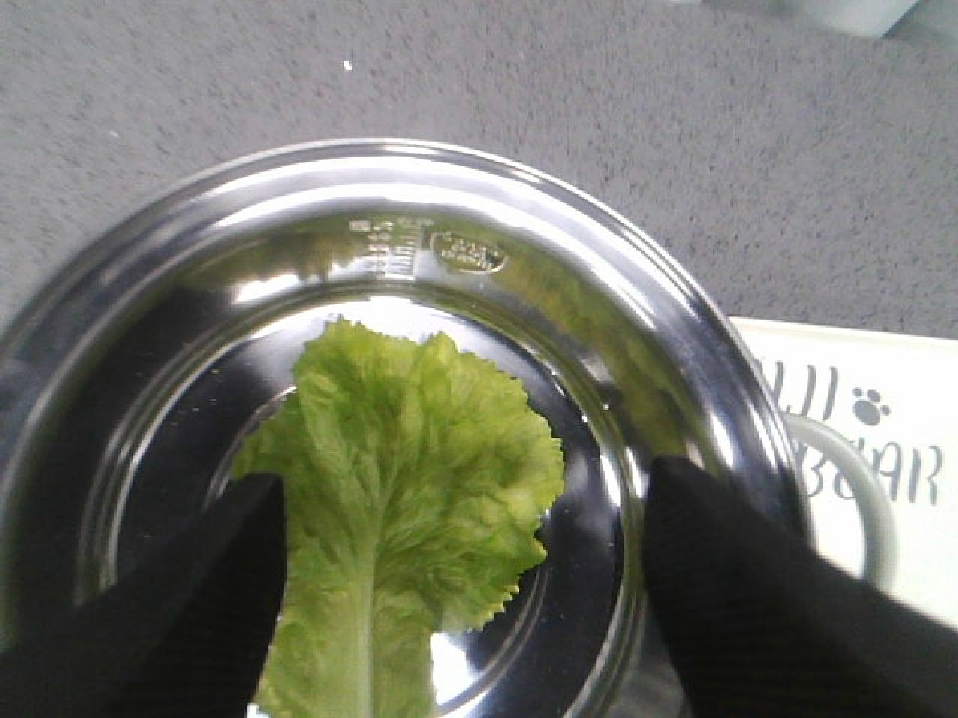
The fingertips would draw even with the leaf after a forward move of 0.12 m.
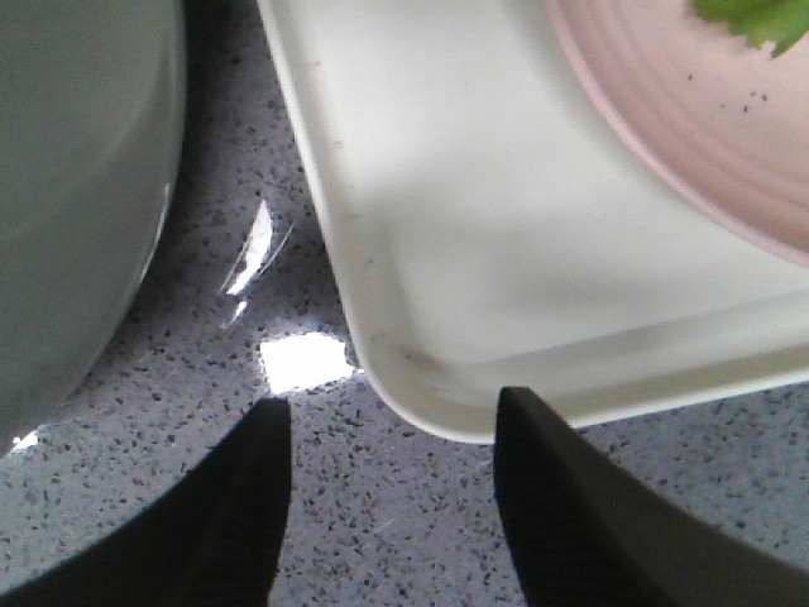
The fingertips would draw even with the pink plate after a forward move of 0.06 m.
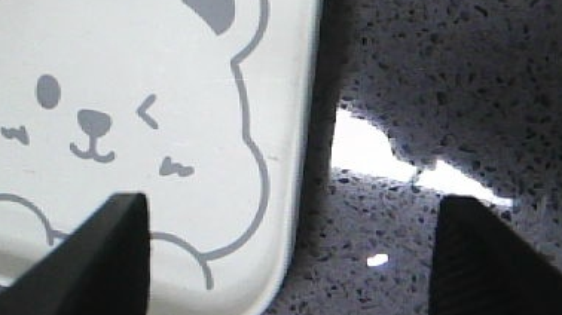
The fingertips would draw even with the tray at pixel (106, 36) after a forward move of 0.11 m.
